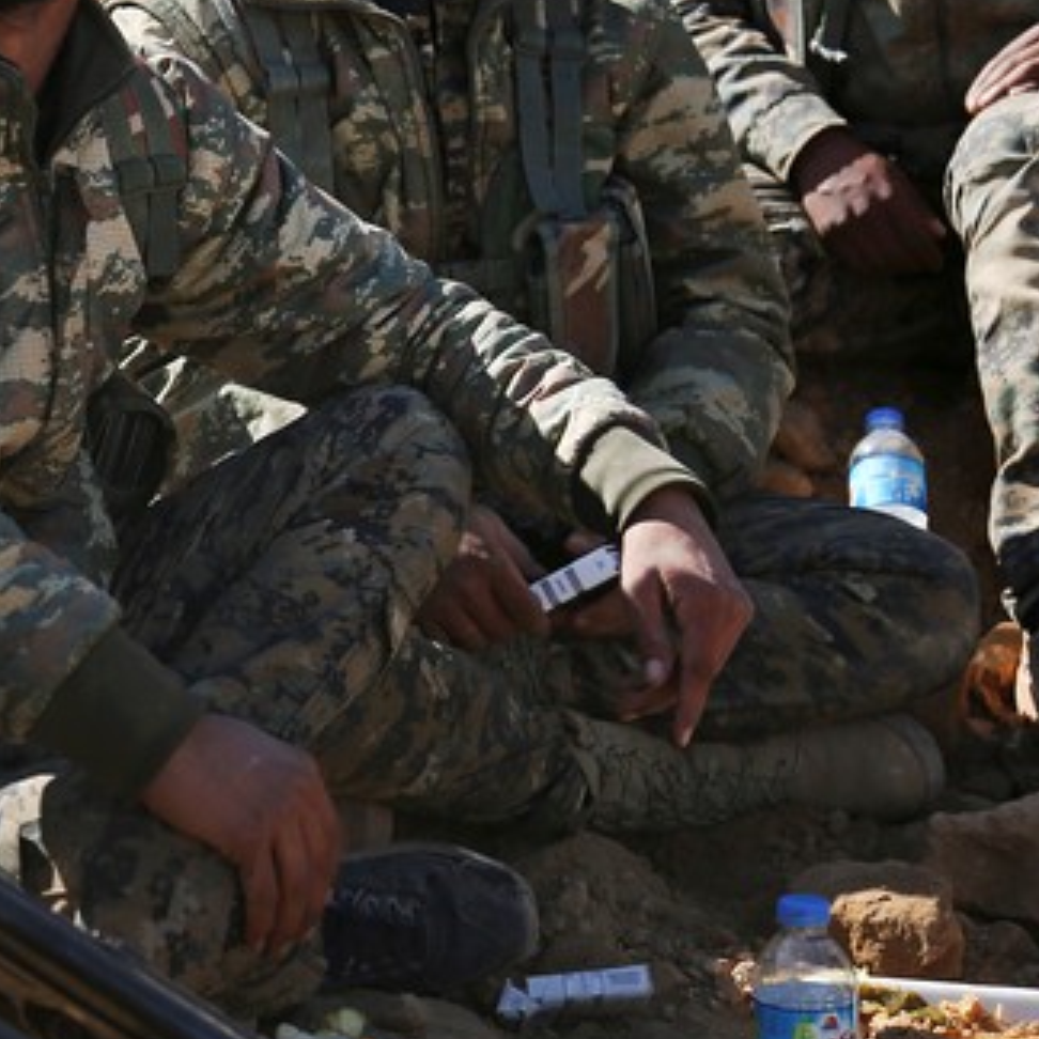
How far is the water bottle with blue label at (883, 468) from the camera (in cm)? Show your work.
Endpoints: (890, 406), (895, 517)
Actual span ~ 20.1 cm
Apparent span = sqrt((895 - 890)**2 + (517 - 406)**2) = 111 px
Focal length ~ 3140 px
Distance = focal length * actual span / apparent span = 3140 * 20.1 / 111 = 568.6 cm
